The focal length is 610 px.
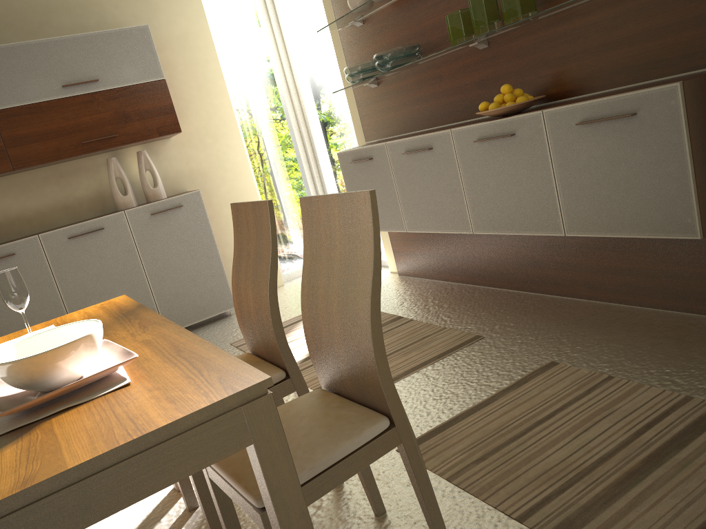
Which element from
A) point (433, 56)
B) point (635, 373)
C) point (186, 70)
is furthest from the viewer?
point (186, 70)

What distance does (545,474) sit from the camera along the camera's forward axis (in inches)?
74.4

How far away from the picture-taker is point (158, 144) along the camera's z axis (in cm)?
481

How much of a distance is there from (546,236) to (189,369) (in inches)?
99.7

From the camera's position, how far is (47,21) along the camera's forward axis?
4.37 m

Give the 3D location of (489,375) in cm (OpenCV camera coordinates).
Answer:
(59, 48, 267)

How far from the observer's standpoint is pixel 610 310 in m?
3.01

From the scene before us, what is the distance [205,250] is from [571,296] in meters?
2.72

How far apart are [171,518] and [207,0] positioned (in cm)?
425

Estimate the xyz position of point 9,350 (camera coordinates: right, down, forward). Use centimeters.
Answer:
(-75, 19, 133)

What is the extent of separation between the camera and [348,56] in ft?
14.2

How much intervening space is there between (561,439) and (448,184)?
5.39 feet

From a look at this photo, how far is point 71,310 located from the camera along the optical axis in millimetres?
4248

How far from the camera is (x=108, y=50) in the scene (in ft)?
14.0

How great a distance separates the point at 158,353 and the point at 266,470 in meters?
0.46

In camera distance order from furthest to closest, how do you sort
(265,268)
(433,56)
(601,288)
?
(433,56) → (601,288) → (265,268)

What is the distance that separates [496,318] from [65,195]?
323 centimetres

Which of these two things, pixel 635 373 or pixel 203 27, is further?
pixel 203 27

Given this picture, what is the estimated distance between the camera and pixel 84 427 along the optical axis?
3.47 feet

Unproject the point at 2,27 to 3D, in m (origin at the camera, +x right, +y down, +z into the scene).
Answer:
(-2.43, -1.65, 4.24)

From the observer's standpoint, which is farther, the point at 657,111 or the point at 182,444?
the point at 657,111

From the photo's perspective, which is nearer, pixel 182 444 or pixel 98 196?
pixel 182 444

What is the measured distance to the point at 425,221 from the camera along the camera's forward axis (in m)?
3.61
